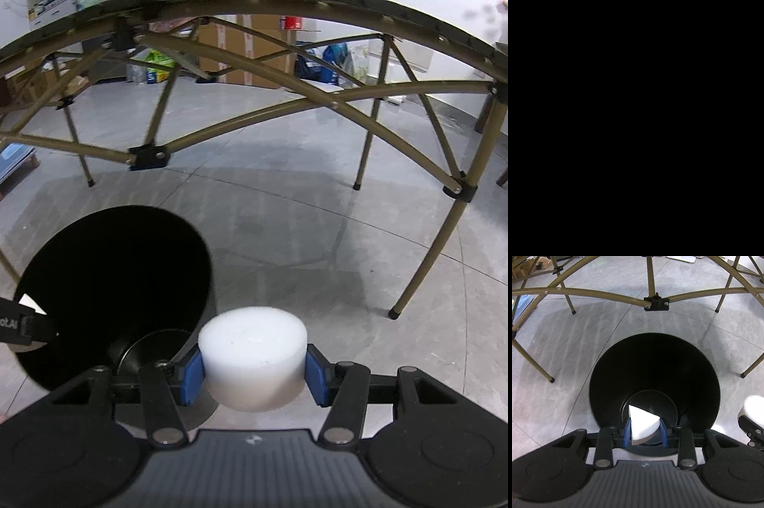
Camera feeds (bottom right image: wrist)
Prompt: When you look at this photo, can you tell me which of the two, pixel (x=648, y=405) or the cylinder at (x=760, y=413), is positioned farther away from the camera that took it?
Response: pixel (x=648, y=405)

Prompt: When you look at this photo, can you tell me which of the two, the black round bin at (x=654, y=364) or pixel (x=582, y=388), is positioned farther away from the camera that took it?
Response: pixel (x=582, y=388)

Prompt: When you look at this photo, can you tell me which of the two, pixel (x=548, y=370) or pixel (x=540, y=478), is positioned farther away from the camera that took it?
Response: pixel (x=548, y=370)

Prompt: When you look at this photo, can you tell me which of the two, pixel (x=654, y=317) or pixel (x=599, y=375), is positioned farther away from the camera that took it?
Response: pixel (x=654, y=317)

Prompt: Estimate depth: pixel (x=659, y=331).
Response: 612 millimeters

